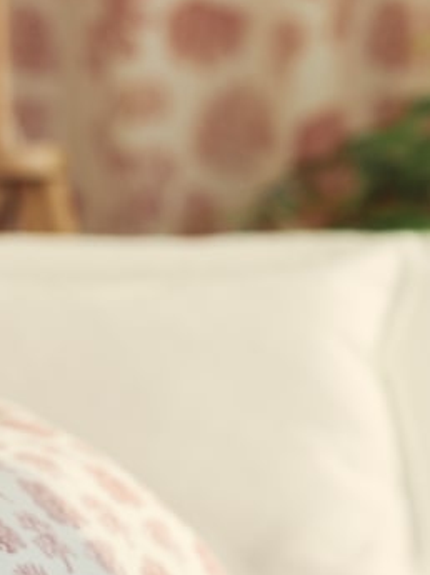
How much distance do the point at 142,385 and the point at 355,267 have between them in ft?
0.88

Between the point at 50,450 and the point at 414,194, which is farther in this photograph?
the point at 414,194

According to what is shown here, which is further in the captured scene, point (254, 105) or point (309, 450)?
point (254, 105)

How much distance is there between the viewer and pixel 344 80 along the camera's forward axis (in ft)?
7.79

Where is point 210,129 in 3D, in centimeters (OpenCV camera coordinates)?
(-1, -23, 242)

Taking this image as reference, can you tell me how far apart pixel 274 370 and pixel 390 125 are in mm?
742

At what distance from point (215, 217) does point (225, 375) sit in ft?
3.24

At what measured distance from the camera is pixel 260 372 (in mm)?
1454

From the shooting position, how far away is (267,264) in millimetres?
1649

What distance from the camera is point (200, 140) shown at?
95.0 inches

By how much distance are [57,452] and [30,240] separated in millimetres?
577

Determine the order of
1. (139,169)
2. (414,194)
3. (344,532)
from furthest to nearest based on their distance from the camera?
1. (139,169)
2. (414,194)
3. (344,532)

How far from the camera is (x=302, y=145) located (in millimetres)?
2347

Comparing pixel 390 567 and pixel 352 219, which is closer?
pixel 390 567

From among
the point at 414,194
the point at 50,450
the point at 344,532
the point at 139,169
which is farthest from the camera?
the point at 139,169

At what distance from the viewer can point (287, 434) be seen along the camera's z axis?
1434 mm

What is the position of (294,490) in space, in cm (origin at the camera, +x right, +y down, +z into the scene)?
(7, 17, 141)

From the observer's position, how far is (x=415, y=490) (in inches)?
61.6

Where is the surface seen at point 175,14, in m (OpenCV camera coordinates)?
(-0.06, -0.40, 2.42)

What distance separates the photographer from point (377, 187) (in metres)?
2.06

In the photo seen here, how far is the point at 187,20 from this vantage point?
7.96 feet

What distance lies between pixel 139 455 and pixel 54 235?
1.60 feet

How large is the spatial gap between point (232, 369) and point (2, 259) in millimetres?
312
